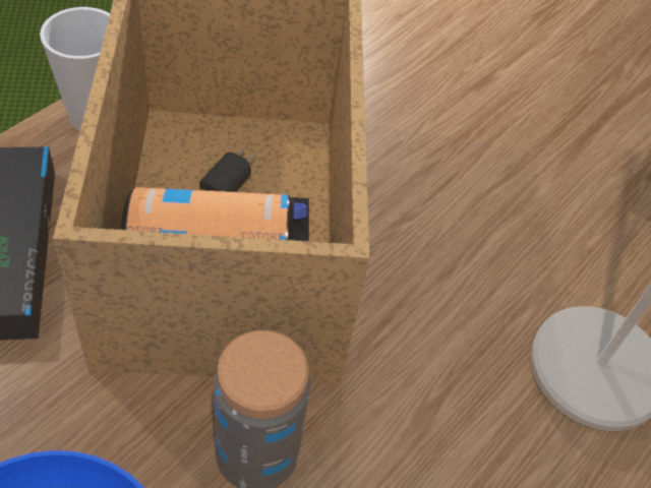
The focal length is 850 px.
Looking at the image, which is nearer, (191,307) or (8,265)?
(191,307)

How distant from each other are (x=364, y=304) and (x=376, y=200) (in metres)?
0.119

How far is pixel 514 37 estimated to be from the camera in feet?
3.182

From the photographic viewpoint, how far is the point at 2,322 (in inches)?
25.78

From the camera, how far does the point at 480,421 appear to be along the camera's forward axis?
67.1 centimetres

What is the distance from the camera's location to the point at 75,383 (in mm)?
658

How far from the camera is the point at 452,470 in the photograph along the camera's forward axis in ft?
2.114

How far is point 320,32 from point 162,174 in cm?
19.7

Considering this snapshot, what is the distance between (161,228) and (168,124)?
25.8 cm

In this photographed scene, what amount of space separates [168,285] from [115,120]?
0.164m

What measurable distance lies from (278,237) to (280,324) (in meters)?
0.063

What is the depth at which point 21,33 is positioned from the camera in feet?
6.995

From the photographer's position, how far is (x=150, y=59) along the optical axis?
789 millimetres

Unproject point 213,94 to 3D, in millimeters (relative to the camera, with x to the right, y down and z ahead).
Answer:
(-109, -145, 822)

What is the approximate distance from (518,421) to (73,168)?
38.9cm

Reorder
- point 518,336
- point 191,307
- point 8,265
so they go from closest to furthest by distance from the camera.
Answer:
point 191,307 → point 8,265 → point 518,336

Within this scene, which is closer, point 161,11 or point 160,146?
point 161,11

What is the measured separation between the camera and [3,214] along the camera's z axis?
70.5 cm

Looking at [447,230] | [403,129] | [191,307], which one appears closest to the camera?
[191,307]

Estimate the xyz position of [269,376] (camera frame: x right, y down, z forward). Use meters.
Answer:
(-0.035, 0.083, 0.528)

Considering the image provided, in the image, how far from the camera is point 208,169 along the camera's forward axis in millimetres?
801

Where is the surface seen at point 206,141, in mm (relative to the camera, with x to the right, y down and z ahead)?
(-115, -99, 822)
